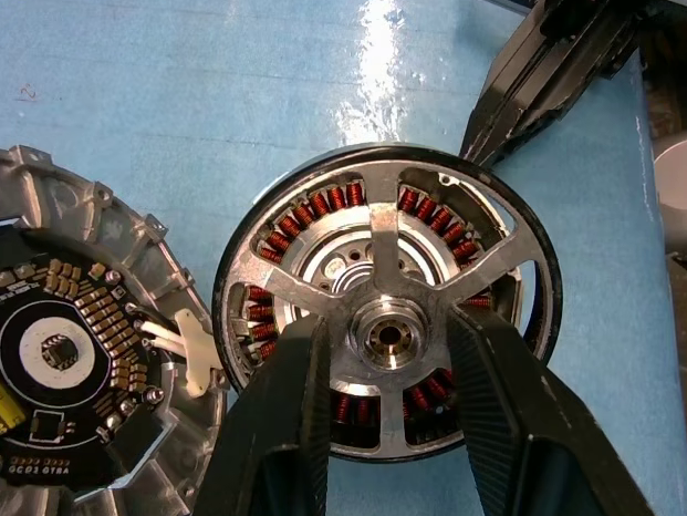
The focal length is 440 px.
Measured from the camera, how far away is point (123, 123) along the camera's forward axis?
0.192 m

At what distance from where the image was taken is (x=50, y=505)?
9.2 cm

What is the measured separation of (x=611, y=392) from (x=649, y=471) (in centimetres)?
2.9

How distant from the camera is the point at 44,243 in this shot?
0.103 m

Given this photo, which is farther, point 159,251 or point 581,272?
point 581,272

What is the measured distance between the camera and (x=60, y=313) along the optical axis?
107 mm

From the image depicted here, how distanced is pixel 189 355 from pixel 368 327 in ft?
0.163

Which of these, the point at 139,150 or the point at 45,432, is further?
the point at 139,150

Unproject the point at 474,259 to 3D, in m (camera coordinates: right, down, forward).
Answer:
(0.032, 0.000, 0.107)

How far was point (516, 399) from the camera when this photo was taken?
0.065 m

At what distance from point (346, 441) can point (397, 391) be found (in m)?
0.019

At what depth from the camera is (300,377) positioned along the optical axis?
2.82 inches

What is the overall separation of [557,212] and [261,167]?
0.405ft

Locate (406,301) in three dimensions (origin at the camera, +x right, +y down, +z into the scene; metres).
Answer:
(0.014, 0.010, 0.099)

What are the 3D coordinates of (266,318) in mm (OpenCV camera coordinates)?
(-19, 15, 108)

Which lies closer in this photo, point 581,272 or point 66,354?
point 66,354

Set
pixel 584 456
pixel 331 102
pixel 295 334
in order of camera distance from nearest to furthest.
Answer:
pixel 584 456 < pixel 295 334 < pixel 331 102

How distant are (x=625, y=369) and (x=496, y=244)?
4.10 inches

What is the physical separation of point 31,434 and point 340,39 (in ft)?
0.616

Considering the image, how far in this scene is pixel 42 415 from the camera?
0.338 feet

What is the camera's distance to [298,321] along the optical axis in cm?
9.0

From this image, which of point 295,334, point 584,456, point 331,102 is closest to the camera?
point 584,456

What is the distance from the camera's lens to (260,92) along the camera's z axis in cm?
19.4
